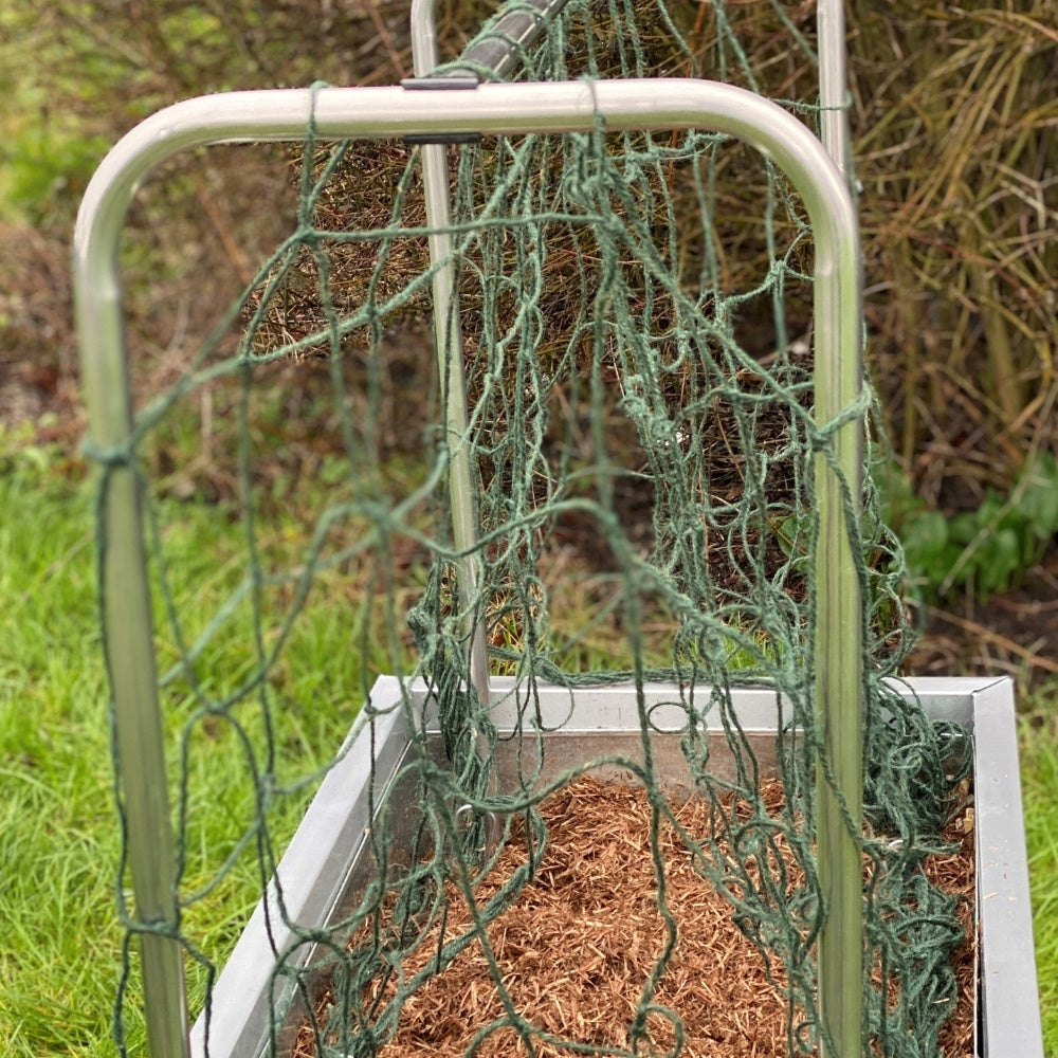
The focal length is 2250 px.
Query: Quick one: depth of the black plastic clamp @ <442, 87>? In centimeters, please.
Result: 106.1
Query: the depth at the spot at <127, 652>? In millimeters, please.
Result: 1021
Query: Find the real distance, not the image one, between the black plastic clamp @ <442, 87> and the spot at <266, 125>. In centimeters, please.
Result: 8.9
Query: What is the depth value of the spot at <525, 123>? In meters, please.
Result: 1.057
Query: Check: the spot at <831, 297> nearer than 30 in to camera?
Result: Nope
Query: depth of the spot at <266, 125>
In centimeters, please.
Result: 108.1
